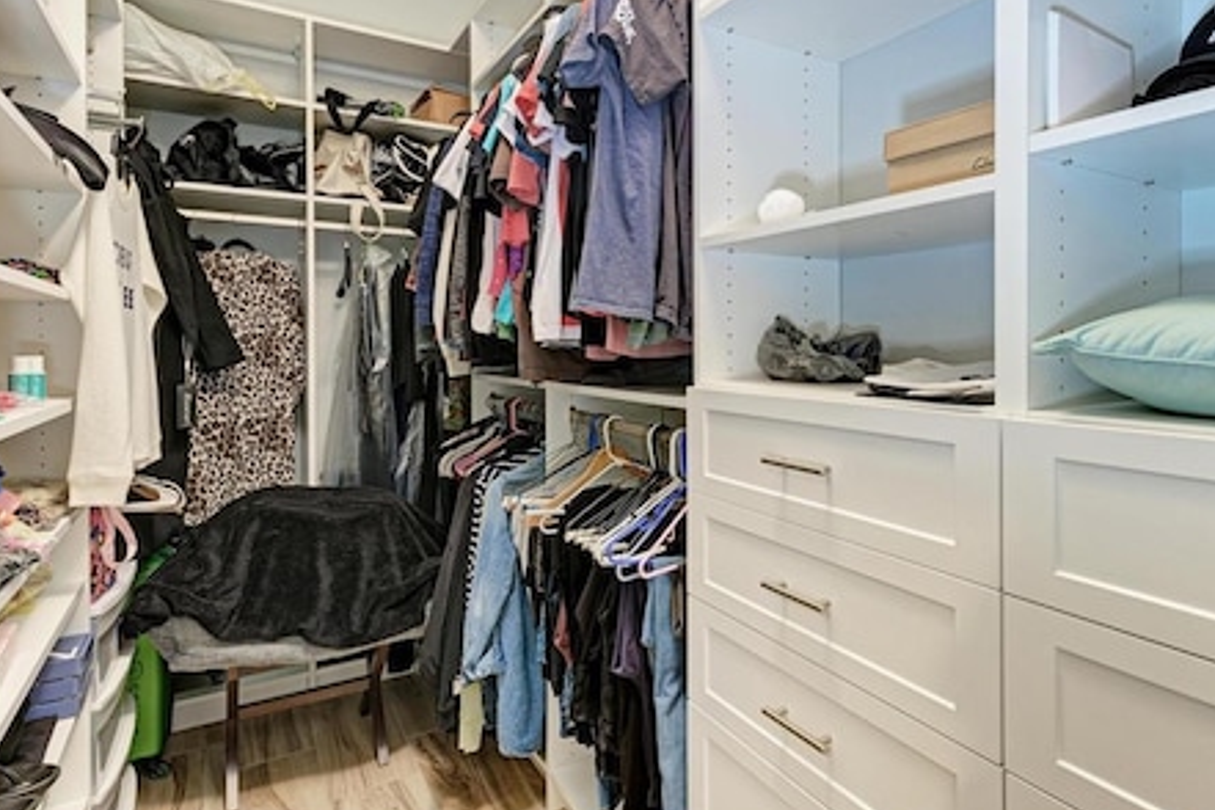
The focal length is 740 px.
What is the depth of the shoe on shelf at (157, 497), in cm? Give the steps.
Edge pixels: (124, 498), (186, 499)
Actual size ~ 17.4 cm
Size in pixels = sqrt((186 - 124)**2 + (499 - 498)**2) = 62 px
Depth = focal length * actual size / size in pixels = 740 * 17.4 / 62 = 207.7 cm
